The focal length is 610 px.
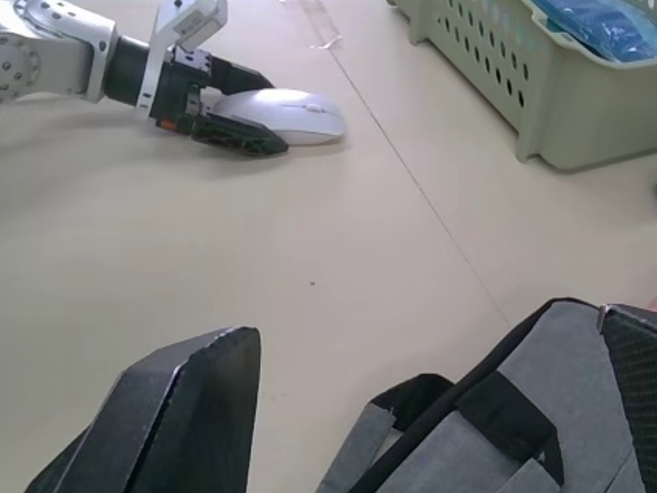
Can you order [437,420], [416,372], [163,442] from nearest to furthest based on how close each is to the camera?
[163,442] → [437,420] → [416,372]

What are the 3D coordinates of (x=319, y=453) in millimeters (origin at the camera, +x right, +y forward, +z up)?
(-5, 327, -113)

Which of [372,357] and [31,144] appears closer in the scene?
[372,357]

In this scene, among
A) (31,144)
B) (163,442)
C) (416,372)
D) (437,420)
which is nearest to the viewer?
(163,442)

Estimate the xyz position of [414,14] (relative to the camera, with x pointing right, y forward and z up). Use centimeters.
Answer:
(8.8, 62.9, 23.5)

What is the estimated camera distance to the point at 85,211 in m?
0.429

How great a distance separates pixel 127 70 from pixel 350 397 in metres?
0.283

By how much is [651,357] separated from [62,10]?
45.4cm

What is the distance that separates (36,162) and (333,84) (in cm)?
26.2

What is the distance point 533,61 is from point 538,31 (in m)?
0.024

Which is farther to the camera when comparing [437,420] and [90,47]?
[90,47]

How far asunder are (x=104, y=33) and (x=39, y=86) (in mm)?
57

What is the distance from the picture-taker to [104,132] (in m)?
0.487

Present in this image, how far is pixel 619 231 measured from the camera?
48.4 centimetres

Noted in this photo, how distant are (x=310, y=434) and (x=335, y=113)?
28.3 cm

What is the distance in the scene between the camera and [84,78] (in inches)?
17.69

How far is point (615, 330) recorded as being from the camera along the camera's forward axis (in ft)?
0.314

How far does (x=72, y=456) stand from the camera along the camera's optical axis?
62 millimetres

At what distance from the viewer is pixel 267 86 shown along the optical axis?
52.5cm

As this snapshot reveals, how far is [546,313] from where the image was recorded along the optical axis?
360 millimetres

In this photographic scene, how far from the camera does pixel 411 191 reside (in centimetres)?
48.6

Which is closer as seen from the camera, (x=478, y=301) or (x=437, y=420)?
(x=437, y=420)

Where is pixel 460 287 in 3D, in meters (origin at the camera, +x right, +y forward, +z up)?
(0.093, 0.422, -0.029)
